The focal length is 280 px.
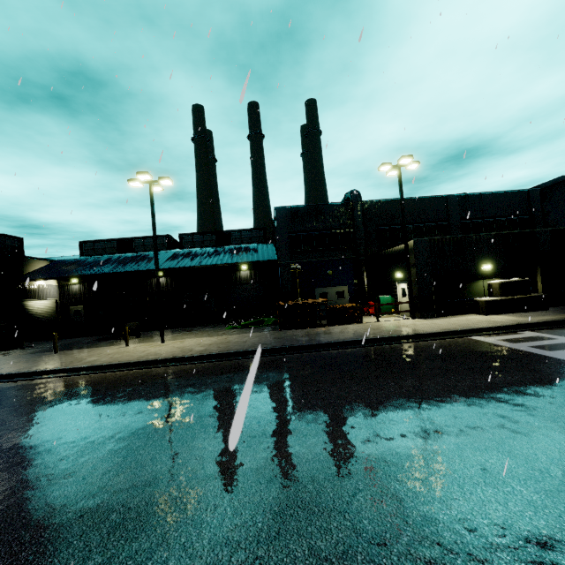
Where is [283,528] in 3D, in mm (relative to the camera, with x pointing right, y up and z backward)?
(16, -2936, -3373)

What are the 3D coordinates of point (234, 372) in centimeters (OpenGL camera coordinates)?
(-175, -327, -1030)

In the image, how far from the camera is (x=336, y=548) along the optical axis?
3.05 metres

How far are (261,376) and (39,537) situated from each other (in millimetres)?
6377

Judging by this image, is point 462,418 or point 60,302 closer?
point 462,418

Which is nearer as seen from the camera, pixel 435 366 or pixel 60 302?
pixel 435 366

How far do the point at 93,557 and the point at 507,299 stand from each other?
20.6 metres

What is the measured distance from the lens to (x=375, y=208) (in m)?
26.0

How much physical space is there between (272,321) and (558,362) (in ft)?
53.4

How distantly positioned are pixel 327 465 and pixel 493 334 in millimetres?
12089

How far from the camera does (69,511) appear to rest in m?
3.96

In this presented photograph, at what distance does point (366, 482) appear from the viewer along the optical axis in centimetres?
402

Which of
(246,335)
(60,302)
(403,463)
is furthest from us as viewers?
(60,302)

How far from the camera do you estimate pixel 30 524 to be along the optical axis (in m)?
3.77

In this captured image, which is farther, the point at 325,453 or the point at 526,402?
the point at 526,402

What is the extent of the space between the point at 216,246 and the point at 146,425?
30.3 m

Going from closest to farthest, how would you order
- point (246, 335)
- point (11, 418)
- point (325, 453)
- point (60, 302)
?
1. point (325, 453)
2. point (11, 418)
3. point (246, 335)
4. point (60, 302)

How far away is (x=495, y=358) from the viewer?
30.2 feet

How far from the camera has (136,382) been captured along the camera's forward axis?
1002 centimetres

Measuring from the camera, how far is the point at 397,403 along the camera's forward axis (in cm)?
649

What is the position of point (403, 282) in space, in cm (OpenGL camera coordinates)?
(851, -3, -1981)

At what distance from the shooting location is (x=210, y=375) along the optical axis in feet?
33.1

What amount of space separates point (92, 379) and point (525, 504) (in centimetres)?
1290
